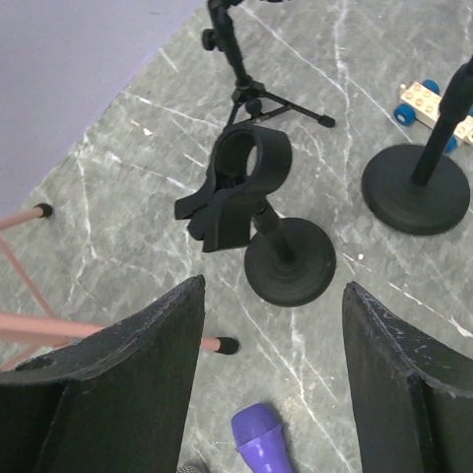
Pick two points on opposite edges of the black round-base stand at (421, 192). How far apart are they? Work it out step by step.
True size ≈ 12.4 cm
Edges: (365, 170), (467, 210)
Size in pixels = √((467 - 365)² + (210 - 170)²) = 110 px
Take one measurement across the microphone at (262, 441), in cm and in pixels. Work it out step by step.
True size ≈ 4.6 cm
Edges: (236, 448), (282, 436)
Size in pixels = √((282 - 236)² + (448 - 436)²) = 48 px
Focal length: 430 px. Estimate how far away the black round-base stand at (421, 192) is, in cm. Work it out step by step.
Depth = focal length × true size / size in pixels = 430 × 12.4 / 110 = 48.5 cm
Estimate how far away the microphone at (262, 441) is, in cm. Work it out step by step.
Depth = focal length × true size / size in pixels = 430 × 4.6 / 48 = 41.2 cm
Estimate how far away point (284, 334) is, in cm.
49.3
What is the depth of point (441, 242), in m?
0.50
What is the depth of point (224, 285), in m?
0.52
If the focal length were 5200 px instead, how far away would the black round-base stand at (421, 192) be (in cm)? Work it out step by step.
Depth = focal length × true size / size in pixels = 5200 × 12.4 / 110 = 586.2 cm
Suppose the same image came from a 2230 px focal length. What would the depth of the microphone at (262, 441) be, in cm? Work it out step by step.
Depth = focal length × true size / size in pixels = 2230 × 4.6 / 48 = 213.7 cm
